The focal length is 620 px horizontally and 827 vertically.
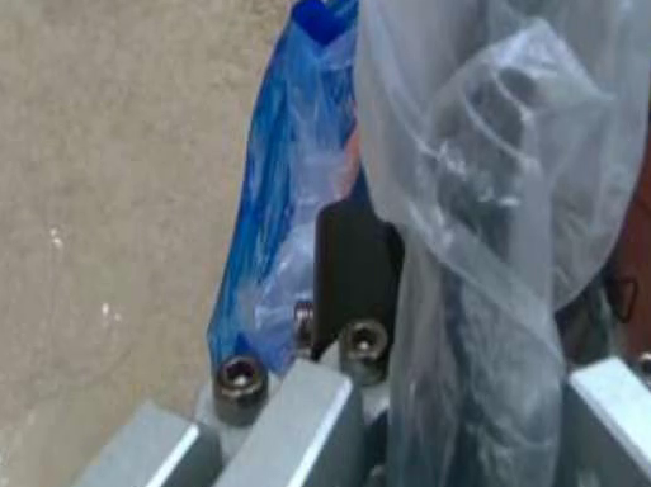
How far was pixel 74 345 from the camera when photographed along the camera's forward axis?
0.42 m

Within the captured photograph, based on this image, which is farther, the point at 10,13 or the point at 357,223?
the point at 10,13

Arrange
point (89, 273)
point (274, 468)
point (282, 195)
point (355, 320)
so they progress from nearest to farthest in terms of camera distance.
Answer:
point (274, 468)
point (355, 320)
point (282, 195)
point (89, 273)

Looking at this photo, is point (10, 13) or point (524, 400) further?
point (10, 13)

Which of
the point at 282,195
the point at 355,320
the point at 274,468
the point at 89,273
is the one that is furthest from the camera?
the point at 89,273

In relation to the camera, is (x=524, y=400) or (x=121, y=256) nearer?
(x=524, y=400)

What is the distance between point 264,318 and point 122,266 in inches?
12.48

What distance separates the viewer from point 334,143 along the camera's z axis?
5.86 inches

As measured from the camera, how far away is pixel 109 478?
75 mm

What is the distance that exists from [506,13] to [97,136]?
420mm

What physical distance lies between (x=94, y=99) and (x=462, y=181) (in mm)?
425

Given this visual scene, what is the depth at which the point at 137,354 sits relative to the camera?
0.43 m

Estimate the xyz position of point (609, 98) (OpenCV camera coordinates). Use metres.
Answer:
(0.036, -0.014, 0.077)

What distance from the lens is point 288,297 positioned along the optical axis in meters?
0.14

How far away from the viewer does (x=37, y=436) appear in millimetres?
404

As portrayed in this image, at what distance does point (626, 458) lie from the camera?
2.93 inches

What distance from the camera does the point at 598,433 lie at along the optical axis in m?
0.08

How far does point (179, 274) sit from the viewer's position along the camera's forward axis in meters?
0.45

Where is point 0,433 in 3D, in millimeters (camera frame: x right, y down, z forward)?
(-204, 89, 400)

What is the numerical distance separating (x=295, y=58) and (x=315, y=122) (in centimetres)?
1.4

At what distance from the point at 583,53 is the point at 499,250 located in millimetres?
21

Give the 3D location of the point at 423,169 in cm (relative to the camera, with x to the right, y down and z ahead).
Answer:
(1.3, -0.7, 8.0)

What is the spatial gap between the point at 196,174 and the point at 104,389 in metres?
0.13
